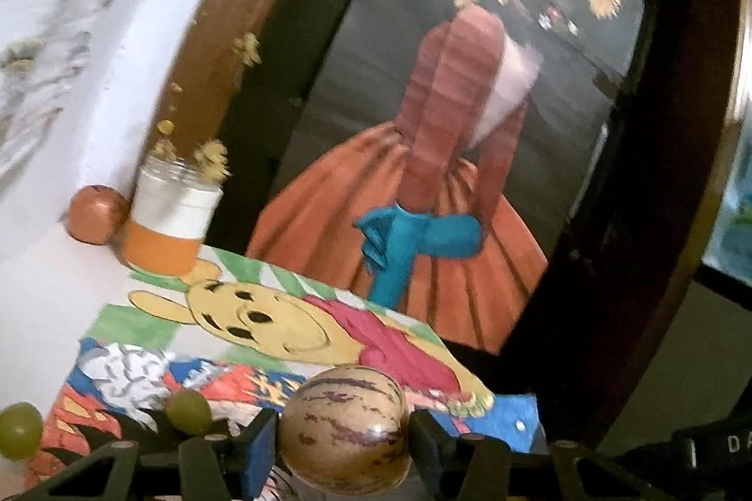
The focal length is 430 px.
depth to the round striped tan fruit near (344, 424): 5.3 in
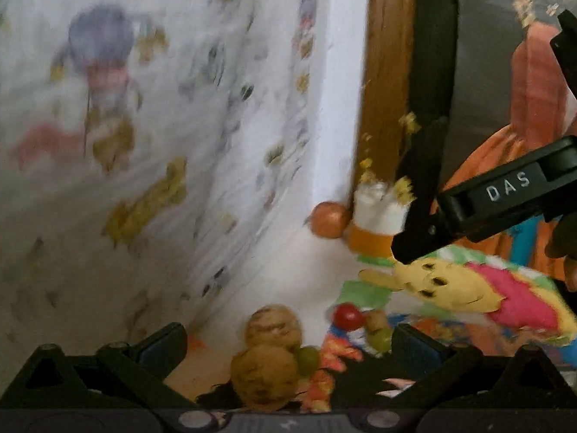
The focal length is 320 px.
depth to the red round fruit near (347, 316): 13.1 in
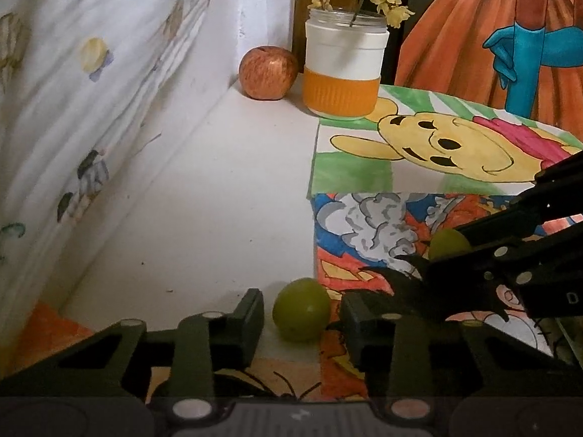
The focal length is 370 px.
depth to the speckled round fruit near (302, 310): 6.1 in
